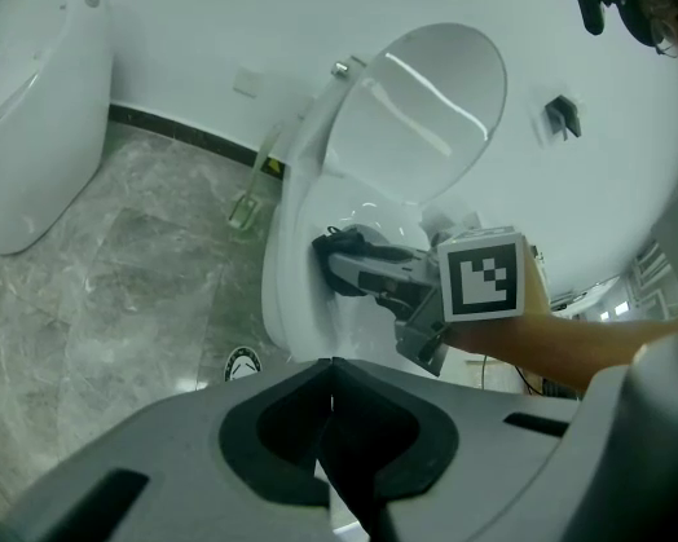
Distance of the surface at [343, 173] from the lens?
36.3 cm
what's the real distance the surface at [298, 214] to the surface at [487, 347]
31.2 cm
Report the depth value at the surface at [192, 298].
48.3 cm
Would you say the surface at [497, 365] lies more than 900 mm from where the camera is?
Yes
